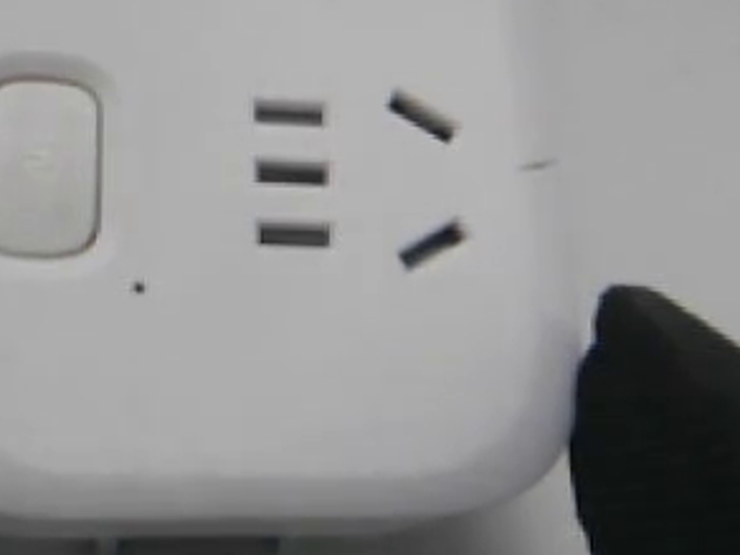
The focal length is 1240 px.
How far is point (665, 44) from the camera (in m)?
0.172
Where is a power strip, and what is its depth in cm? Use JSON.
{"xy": [221, 356], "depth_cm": 10.3}
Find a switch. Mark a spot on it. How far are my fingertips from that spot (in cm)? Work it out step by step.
Where the fingertips would meet: pixel (233, 428), depth ~ 12.0 cm
Switch: pixel (39, 160), depth ~ 10.7 cm
Ahead = object depth - fingertip depth = 10.7 - 12.0 = -1.3 cm
Right of the fingertips ~ -1.7 cm
Down from the fingertips ~ -2.6 cm
Straight-line distance = sqrt(ahead**2 + right**2 + down**2) = sqrt((-1.3)**2 + (-1.7)**2 + (-2.6)**2) = 3.4 cm
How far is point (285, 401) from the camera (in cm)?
10.3
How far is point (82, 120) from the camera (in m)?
0.109
